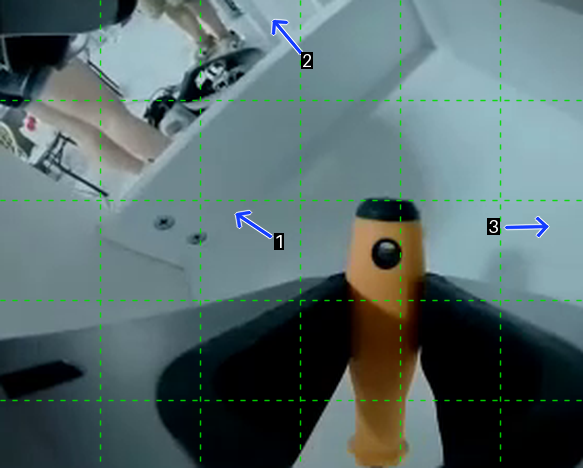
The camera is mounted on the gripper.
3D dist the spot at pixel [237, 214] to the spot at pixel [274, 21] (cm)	85.9
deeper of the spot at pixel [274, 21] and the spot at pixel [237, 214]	spot at pixel [274, 21]
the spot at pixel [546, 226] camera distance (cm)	13.6
